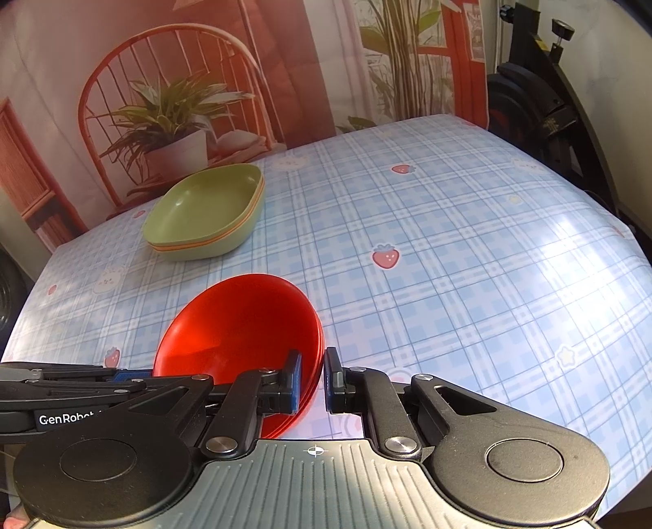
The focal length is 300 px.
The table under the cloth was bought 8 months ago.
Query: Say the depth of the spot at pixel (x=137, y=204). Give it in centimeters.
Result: 63.3
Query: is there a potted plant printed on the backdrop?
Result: Yes, on a chair.
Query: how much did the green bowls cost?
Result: The photo doesn't show a price, so I can't tell.
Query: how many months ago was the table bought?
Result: It was bought 8 months ago.
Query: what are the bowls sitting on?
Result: A blue and white checked cloth.
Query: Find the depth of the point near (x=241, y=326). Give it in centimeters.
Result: 19.3
